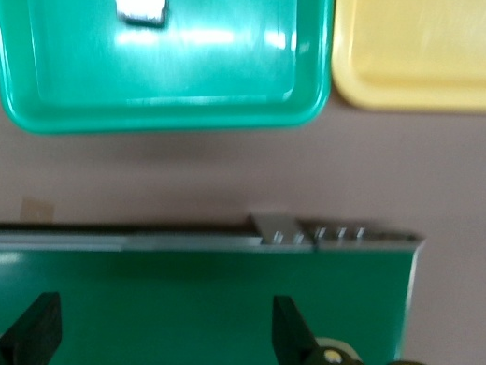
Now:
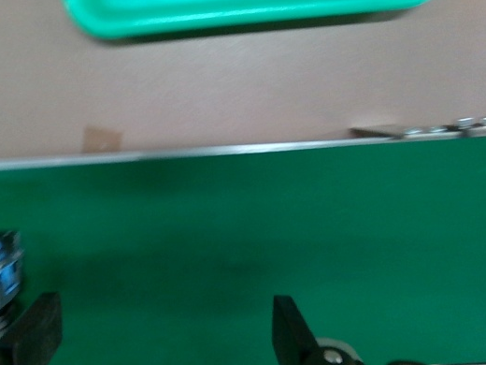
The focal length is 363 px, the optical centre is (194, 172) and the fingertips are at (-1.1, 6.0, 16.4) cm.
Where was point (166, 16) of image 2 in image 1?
[91, 121]
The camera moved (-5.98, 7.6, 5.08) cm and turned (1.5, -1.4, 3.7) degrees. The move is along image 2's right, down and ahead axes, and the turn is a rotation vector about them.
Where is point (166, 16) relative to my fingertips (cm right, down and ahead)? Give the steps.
Match in image 1: (91, 121)
Lens distortion: small
Without the rotation = (91, 121) rotated by (-1.5, 1.4, -3.7) degrees = (98, 137)
Disparity in y = 137 - 16 = 121 px
Pixels from centre = 137 - 172 = -35 px
Depth = (focal length * move down - pixels from centre * move ahead) / disparity = (363 * 7.6 - (-35) * 5.08) / 121 = (2758.8 - (-177.8)) / 121 = 2936.6 / 121 = 24.3 cm
Right of the camera = (x - centre x) * depth / focal length = (166 - 194) * 24.3 / 363 = -1.9 cm
Down from the camera = (y - centre y) * depth / focal length = (16 - 172) * 24.3 / 363 = -10.4 cm
Offset = (right, down, depth) - fingertips = (-1.9, -10.4, 24.3) - (-1.1, 6.0, 16.4) = (-0.8, -16.4, 7.9) cm
Would closing now pinch that exact spot? no
